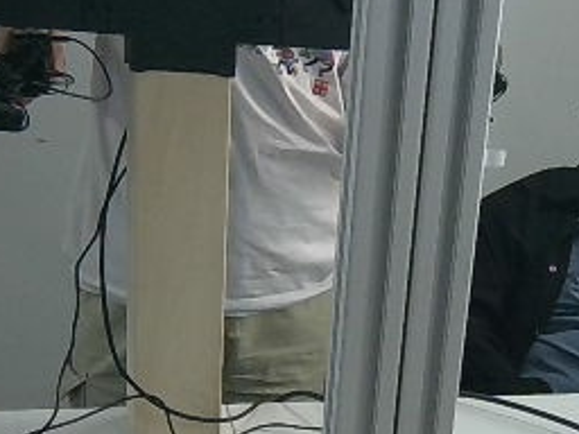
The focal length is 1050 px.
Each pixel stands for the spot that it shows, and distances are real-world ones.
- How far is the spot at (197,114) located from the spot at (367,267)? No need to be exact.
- approx. 62 centimeters
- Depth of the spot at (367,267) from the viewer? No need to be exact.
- approx. 48 centimeters
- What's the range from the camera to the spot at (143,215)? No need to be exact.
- approx. 109 centimeters
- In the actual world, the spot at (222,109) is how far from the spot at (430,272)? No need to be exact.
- approx. 63 centimeters
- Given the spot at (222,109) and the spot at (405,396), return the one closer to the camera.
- the spot at (405,396)
